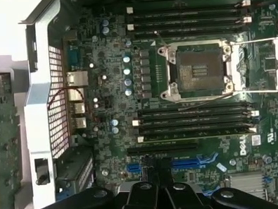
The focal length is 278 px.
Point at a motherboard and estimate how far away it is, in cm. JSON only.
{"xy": [198, 95], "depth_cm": 35.0}
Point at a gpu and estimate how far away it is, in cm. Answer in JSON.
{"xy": [4, 145], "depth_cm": 30.7}
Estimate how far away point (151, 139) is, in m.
0.340
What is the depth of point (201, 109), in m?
0.351
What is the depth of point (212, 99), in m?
0.351
